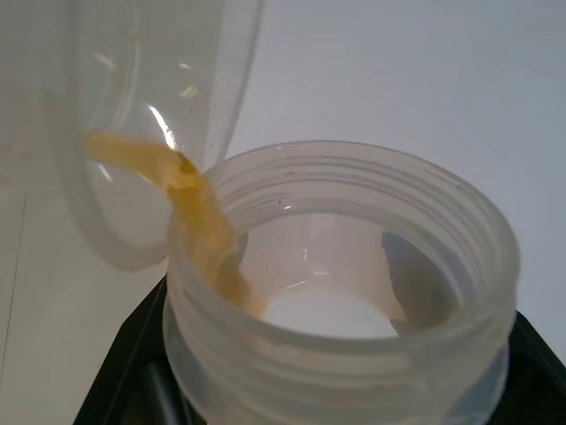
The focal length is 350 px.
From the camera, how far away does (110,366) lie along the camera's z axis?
0.064 meters

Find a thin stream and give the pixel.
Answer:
[199, 222]

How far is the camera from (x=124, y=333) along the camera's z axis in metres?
0.069
